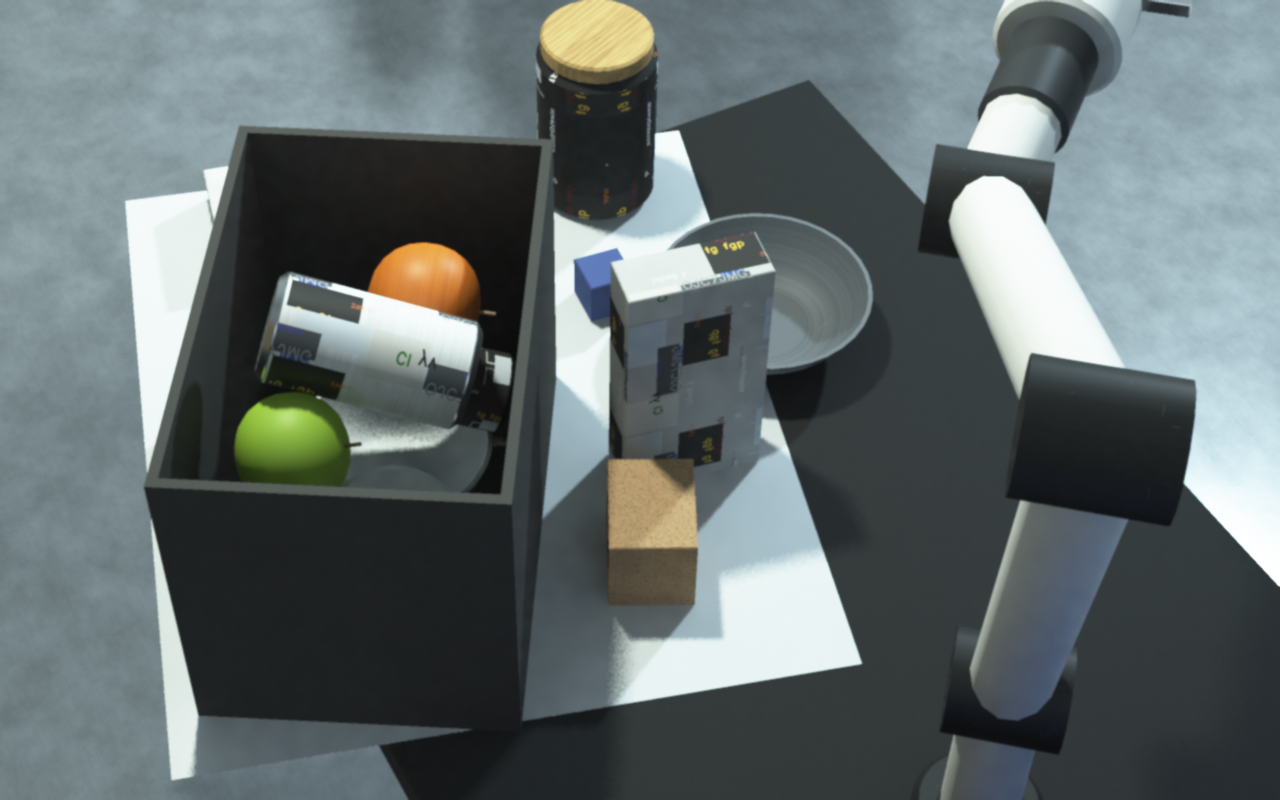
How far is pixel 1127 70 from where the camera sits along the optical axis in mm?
2872

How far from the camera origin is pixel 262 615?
1.248 m

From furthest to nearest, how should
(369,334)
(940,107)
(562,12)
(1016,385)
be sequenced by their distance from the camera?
(940,107)
(562,12)
(369,334)
(1016,385)

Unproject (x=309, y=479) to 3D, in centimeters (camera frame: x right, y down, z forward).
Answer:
(-18.9, 4.6, 123.1)

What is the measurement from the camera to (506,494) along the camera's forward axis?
1.166m

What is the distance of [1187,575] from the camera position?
4.647 feet

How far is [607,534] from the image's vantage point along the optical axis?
1403 millimetres

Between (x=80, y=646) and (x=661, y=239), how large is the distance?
915 mm

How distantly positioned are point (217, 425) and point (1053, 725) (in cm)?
53.2

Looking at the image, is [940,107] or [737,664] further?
[940,107]

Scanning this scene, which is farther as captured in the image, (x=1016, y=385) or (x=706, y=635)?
(x=706, y=635)

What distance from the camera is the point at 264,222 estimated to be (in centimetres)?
142.0

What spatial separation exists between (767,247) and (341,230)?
0.336 metres

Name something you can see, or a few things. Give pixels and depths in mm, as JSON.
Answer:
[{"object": "cube", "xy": [595, 282], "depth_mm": 1542}]

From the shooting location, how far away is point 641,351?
1355 millimetres

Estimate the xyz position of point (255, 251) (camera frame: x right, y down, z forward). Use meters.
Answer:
(-0.251, -0.097, 1.406)

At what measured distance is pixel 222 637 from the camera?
126.6 cm

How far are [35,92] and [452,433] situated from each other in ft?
5.077
